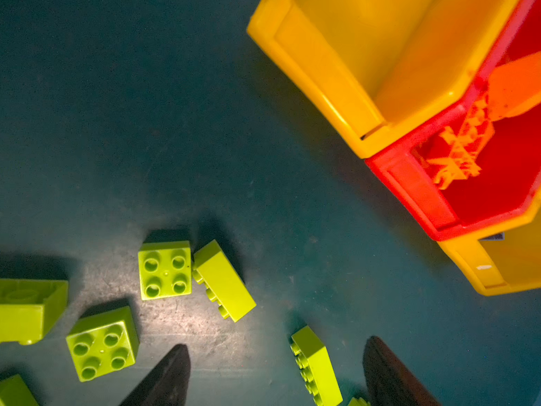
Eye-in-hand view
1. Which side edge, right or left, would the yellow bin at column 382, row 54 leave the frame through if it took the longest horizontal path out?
left
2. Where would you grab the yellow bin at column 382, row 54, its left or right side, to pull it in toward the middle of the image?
left
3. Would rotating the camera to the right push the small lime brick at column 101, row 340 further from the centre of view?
yes
